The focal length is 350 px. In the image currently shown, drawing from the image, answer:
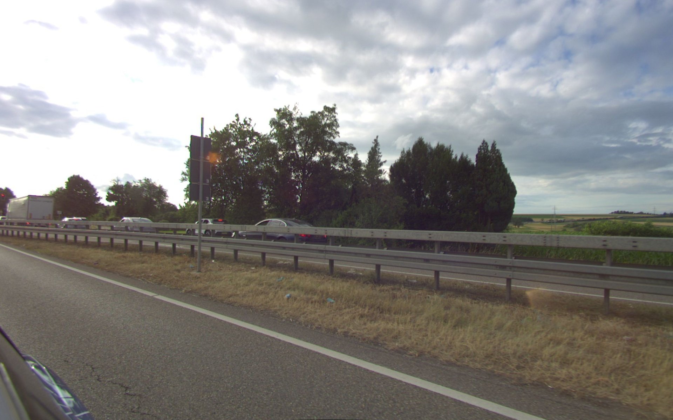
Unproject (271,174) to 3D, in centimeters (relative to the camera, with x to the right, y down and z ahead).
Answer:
(-462, -259, 2681)

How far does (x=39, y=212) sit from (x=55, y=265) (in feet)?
139

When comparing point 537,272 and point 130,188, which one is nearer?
point 537,272

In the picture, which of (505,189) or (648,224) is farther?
(648,224)

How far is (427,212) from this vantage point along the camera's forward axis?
25712 millimetres

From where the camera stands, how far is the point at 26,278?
8.35 meters

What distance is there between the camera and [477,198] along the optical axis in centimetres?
2437

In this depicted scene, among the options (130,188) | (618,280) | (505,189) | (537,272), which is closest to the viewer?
(618,280)

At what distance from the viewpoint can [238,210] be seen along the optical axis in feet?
106

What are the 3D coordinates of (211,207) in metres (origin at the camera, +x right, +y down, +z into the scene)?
(-12.08, -0.12, 35.20)

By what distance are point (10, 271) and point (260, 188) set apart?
924 inches

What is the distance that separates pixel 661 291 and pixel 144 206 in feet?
165

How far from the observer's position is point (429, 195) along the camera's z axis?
25.5m

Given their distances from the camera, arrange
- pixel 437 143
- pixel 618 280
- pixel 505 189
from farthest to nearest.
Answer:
pixel 437 143
pixel 505 189
pixel 618 280

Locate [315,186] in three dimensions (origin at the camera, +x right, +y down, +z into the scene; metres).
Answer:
(-1.17, -1.59, 25.57)

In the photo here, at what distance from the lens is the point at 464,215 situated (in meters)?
24.5

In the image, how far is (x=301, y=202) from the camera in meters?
27.0

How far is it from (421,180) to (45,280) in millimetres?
23593

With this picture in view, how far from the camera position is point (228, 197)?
33.3 metres

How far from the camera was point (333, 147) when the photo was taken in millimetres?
27600

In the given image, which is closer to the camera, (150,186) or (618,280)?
(618,280)

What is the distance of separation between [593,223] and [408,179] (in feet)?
244

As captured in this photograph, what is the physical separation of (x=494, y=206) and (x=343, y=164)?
11.3 m
